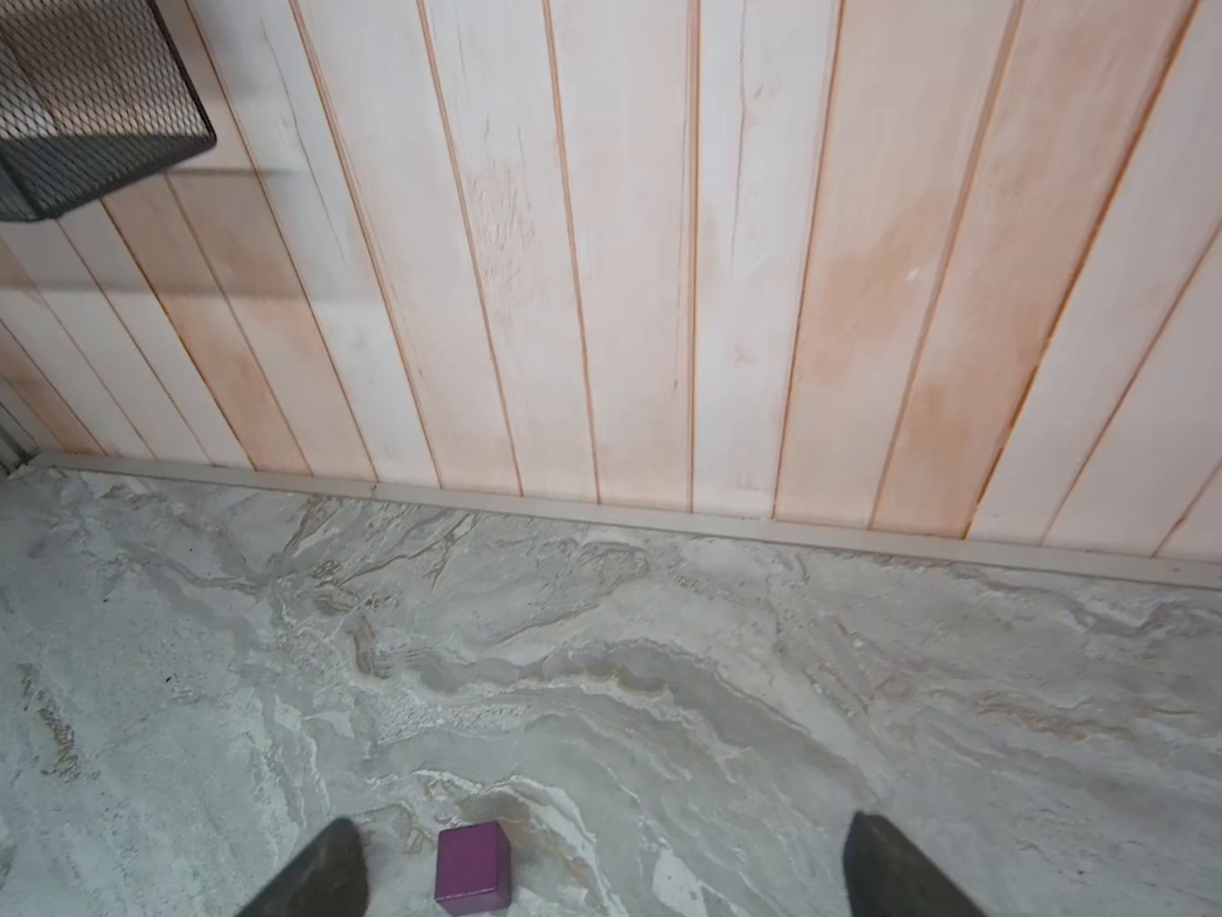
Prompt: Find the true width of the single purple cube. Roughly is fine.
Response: About 36 millimeters.

